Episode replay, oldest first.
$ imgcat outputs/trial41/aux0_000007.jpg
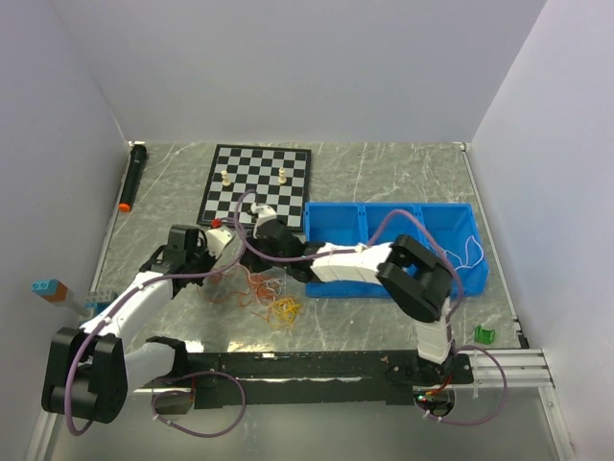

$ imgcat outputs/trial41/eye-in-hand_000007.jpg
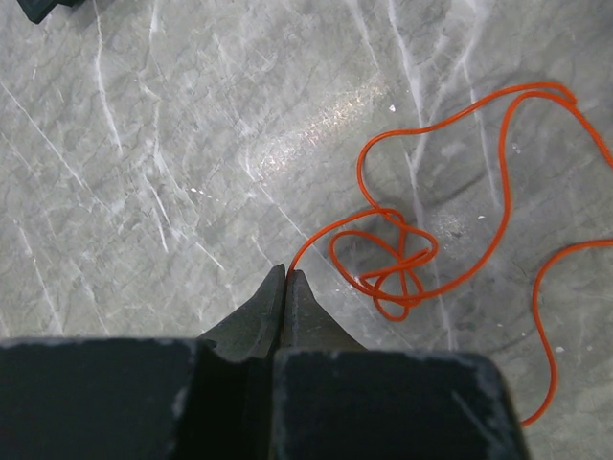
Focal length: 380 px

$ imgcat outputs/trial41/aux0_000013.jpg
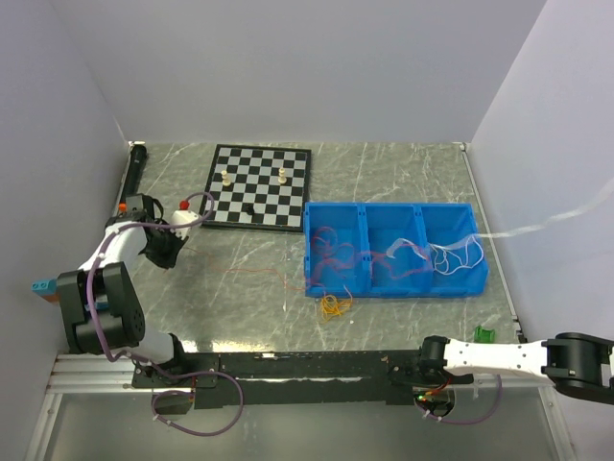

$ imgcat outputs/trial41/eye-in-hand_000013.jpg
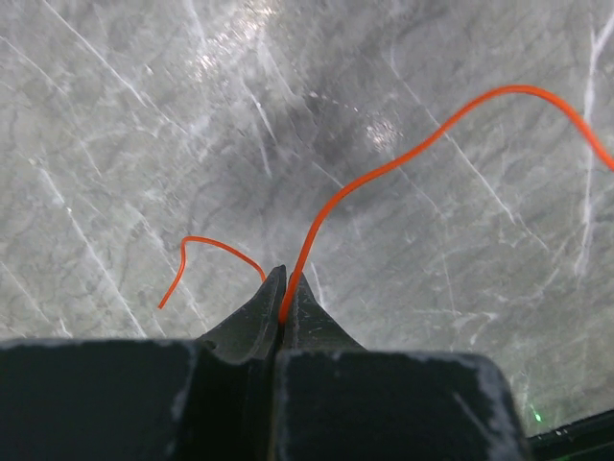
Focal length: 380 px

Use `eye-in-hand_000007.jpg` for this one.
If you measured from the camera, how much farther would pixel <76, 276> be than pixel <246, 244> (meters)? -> around 0.038 meters
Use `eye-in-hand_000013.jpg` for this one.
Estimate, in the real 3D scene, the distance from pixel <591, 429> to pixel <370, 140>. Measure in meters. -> around 0.254 meters
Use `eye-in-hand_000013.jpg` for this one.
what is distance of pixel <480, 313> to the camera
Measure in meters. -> around 0.201 meters
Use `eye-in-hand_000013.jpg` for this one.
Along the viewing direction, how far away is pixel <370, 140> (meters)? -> around 0.156 meters
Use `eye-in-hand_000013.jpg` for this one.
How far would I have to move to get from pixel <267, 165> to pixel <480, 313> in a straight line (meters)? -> around 0.138 meters
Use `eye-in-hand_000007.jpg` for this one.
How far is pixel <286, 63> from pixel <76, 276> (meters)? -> around 0.177 meters
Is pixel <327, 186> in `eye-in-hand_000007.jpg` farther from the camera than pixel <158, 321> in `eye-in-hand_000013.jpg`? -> nope
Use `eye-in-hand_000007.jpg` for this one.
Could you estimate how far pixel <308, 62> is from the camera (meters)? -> around 0.155 meters
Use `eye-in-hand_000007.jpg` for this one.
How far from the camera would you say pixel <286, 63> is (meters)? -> around 0.158 meters
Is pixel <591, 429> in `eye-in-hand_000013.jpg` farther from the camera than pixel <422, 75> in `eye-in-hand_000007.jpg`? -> yep
